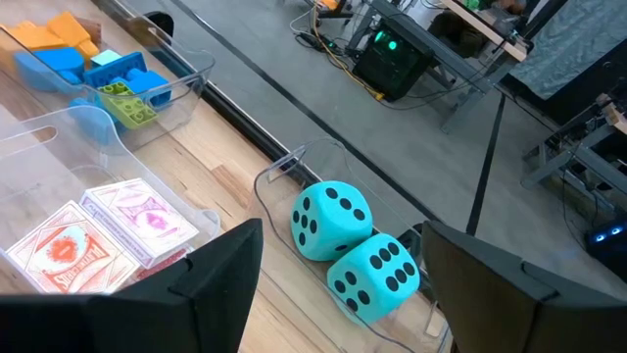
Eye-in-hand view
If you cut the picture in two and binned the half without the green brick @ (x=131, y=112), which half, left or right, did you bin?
right
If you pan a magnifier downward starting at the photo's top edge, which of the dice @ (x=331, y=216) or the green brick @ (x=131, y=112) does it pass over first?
the green brick
